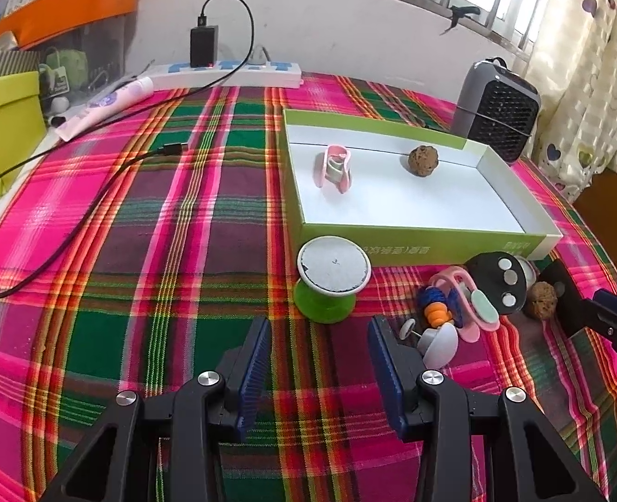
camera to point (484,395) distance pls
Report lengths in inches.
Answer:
2.7
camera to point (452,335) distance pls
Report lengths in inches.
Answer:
4.8
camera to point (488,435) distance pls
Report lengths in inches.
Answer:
2.3
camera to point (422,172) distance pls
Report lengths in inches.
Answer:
9.6
